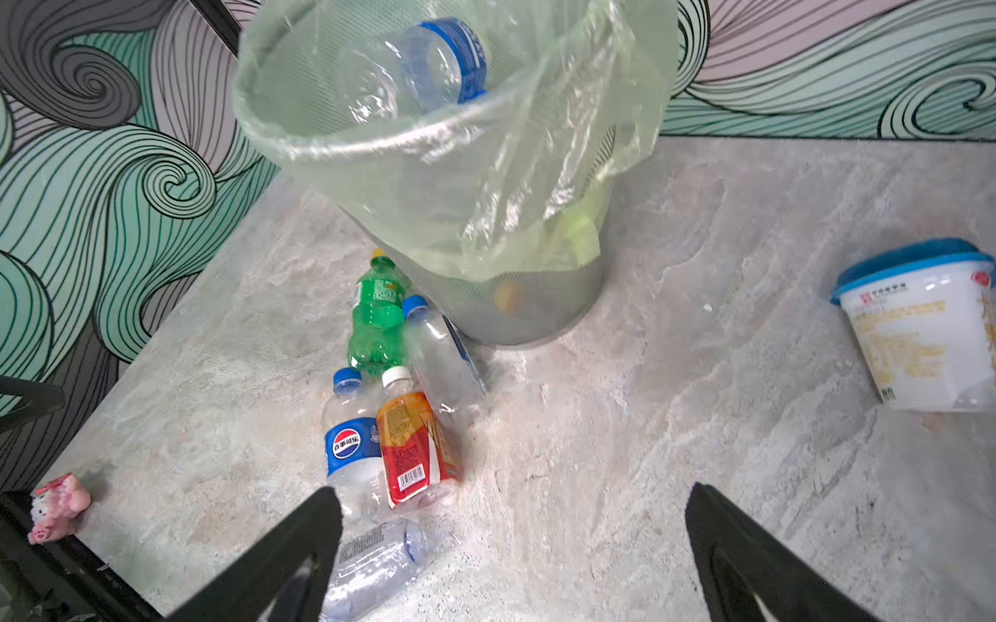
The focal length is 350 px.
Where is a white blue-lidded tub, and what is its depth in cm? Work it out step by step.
Pixel: (914, 296)
Opposite edges: (913, 244), (913, 409)
Span in pixels = 409 − 244 = 165 px
True span ≈ 12.0 cm
Distance = focal length × true span / span in pixels = 350 × 12.0 / 165 = 25.5 cm
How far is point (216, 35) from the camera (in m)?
0.624
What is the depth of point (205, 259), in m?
0.668
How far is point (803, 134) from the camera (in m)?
0.469
